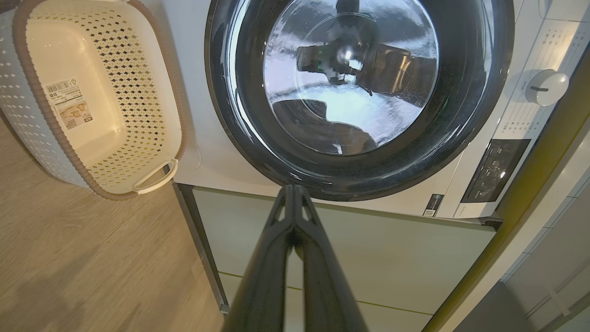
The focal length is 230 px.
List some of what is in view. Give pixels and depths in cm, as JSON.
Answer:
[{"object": "basket", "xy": [115, 69], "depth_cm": 42.7}, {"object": "washing machine door", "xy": [469, 92], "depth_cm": 34.6}]

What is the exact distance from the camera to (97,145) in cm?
43.0

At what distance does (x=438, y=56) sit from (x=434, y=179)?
0.765ft

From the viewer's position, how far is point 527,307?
0.694 meters

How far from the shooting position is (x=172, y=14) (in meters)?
0.403

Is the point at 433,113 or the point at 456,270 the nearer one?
the point at 433,113

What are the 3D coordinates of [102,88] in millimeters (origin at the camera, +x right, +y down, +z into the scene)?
(-380, -142, 431)

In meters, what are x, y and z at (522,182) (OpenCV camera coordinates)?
(0.451, 0.045, 0.429)

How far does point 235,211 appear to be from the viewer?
2.093 feet

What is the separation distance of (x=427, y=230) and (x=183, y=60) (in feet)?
2.112

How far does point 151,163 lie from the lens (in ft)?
1.452

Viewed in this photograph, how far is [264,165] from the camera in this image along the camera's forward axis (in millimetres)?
469

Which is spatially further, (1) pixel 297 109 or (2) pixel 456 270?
(2) pixel 456 270

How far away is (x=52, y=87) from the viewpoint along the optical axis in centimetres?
34.7

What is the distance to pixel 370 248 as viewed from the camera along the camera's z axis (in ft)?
1.942

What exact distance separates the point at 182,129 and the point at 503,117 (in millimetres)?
605

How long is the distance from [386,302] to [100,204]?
32.07 inches

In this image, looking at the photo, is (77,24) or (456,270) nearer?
(77,24)
